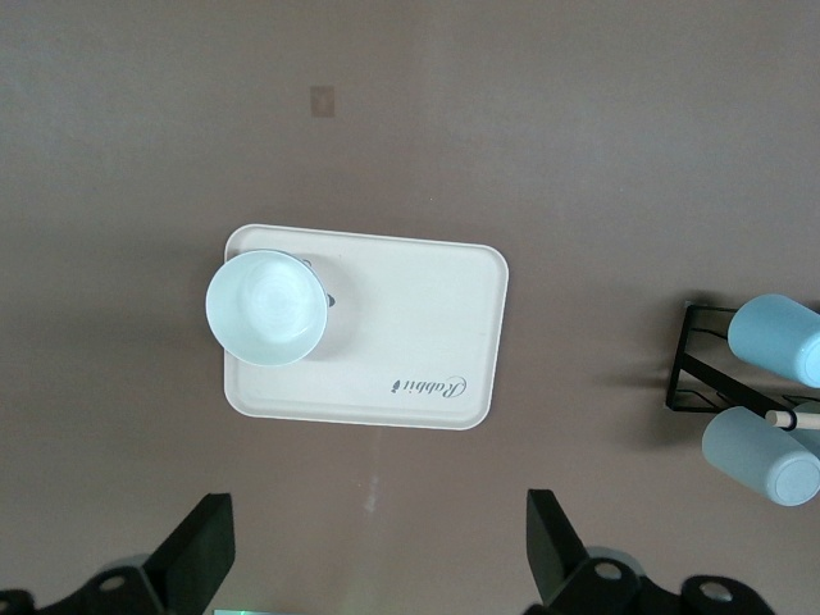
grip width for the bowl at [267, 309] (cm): 12.0
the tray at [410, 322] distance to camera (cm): 56.3
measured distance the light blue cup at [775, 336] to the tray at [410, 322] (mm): 356
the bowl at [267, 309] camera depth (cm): 53.3
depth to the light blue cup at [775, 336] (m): 0.457
